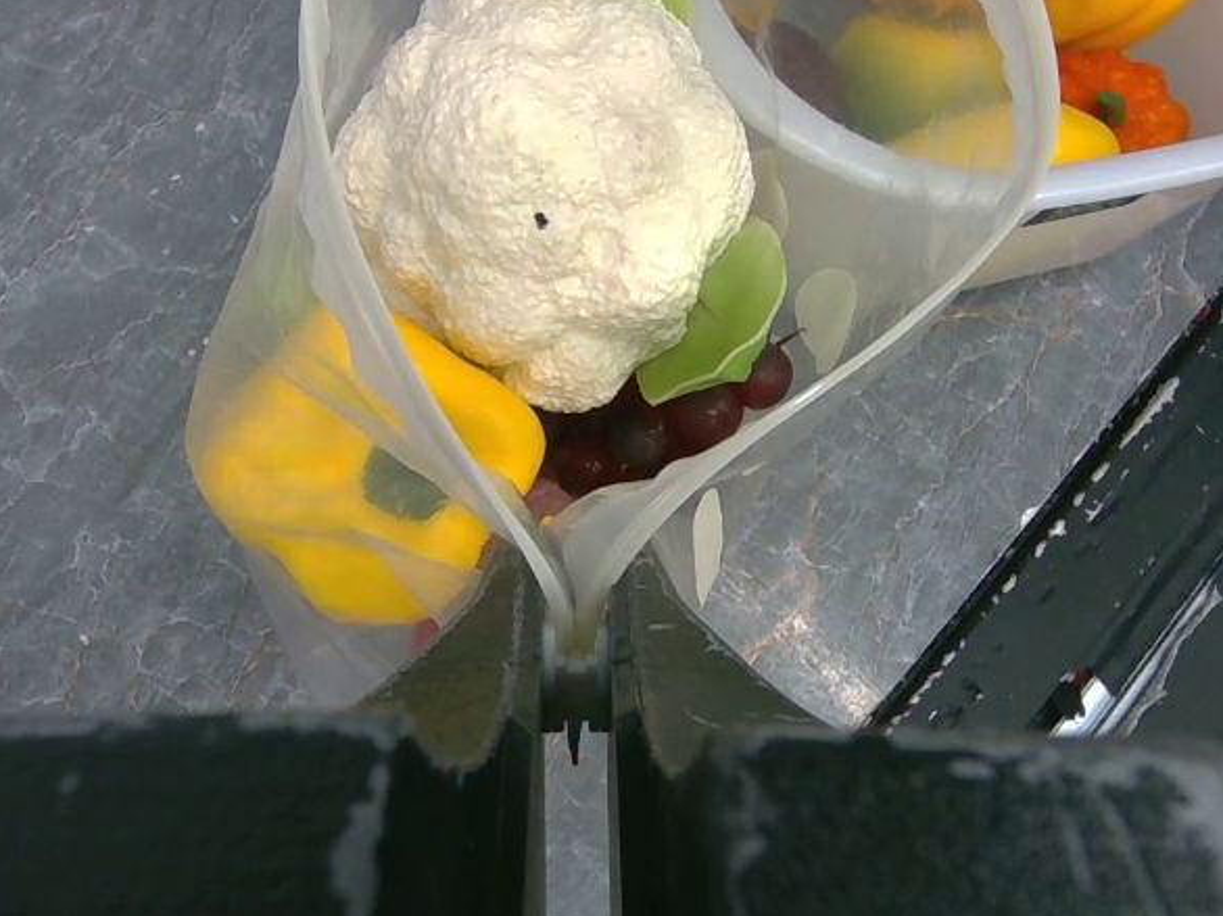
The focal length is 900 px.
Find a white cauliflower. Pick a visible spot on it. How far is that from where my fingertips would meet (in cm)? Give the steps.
Where the fingertips would meet: pixel (580, 541), depth ≈ 14.9 cm
White cauliflower: pixel (543, 153), depth ≈ 19.7 cm
Ahead = object depth − fingertip depth = 19.7 − 14.9 = 4.8 cm
Right of the fingertips ≈ -0.9 cm
Down from the fingertips ≈ -7.9 cm
Distance = √(ahead² + right² + down²) = √(4.8² + (-0.9)² + (-7.9)²) = 9.3 cm
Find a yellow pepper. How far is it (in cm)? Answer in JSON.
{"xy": [309, 493], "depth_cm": 18.3}
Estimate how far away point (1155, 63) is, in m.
0.39
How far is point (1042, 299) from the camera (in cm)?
40.1
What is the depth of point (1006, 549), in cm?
36.7
